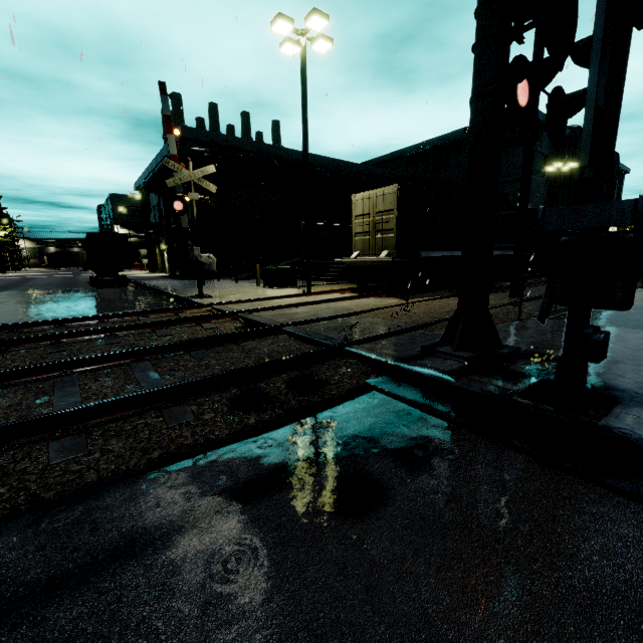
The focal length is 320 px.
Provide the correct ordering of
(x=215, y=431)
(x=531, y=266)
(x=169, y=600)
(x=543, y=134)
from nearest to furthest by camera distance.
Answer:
1. (x=169, y=600)
2. (x=215, y=431)
3. (x=531, y=266)
4. (x=543, y=134)

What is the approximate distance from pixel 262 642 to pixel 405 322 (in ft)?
21.5

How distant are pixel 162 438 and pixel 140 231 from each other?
78117mm

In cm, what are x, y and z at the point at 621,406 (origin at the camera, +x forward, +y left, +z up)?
(322, -301, -85)

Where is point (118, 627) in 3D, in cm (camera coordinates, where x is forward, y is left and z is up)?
(159, 101, -152)

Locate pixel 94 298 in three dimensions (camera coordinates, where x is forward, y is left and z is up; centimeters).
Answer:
(1560, 1099, 110)

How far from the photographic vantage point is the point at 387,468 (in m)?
2.75

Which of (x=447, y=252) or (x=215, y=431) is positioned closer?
(x=215, y=431)

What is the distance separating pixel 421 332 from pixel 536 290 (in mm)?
9701

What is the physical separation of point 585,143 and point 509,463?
2.74 metres

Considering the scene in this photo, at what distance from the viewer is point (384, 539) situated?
81.4 inches

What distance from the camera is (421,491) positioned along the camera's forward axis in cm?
247

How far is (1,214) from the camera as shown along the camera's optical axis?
64688 millimetres

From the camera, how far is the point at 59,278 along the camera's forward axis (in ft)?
115

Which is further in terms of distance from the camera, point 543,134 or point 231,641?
point 543,134

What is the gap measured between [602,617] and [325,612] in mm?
1381

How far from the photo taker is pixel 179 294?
46.0 ft

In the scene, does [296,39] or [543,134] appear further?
[543,134]

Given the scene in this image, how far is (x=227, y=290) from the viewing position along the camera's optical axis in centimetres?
1566

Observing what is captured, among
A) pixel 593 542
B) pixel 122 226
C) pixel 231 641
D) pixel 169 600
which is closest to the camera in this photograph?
pixel 231 641

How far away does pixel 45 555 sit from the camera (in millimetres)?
1994

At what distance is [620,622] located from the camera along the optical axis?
158 centimetres

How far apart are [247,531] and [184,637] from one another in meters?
0.63
